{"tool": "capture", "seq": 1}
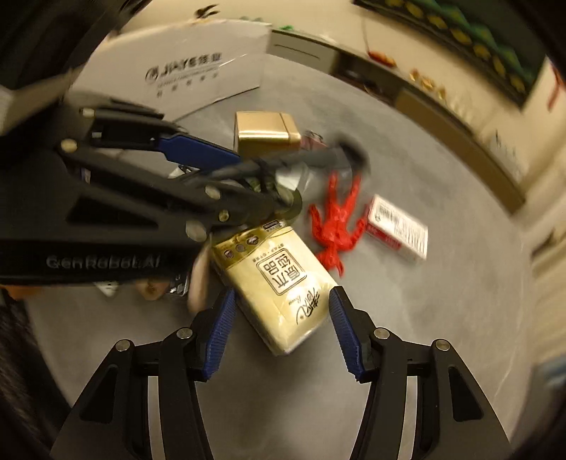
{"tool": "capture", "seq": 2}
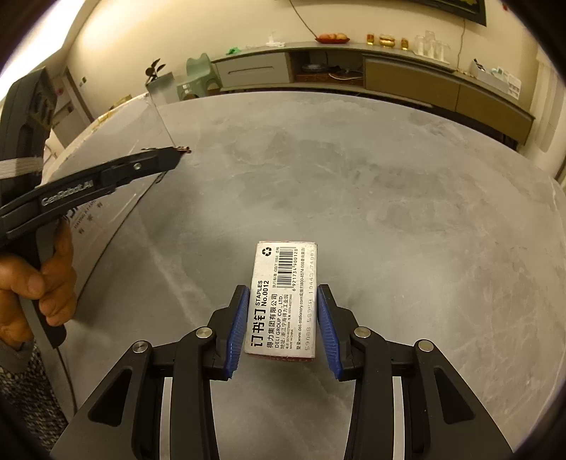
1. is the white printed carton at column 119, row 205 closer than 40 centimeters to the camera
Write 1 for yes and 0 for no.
1
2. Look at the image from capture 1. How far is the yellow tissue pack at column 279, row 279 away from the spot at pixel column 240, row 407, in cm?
It's about 9.0 centimeters.
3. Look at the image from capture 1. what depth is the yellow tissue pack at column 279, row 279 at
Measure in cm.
About 12.4 centimeters from the camera.
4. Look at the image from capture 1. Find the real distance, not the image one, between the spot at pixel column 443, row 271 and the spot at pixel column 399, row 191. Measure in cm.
11.1 centimeters or so.
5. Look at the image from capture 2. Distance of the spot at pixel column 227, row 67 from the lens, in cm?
Looks like 123.7 centimeters.
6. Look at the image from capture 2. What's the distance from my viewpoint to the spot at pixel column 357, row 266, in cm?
15.6 centimeters.
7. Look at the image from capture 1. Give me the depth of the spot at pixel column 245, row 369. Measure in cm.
Approximately 12.0 centimeters.
